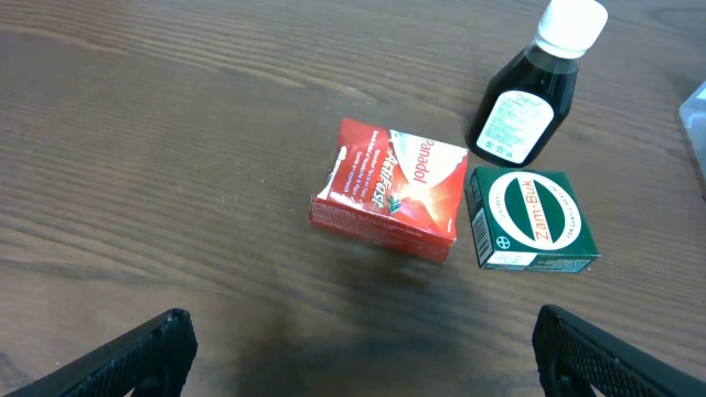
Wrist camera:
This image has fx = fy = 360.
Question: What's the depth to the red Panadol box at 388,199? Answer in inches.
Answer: around 8.1 inches

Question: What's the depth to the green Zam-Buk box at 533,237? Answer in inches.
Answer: around 8.1 inches

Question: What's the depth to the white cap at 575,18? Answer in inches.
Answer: around 7.3 inches

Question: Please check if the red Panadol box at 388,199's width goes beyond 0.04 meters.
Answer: yes

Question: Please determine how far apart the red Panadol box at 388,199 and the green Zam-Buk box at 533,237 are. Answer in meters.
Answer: around 0.087 meters

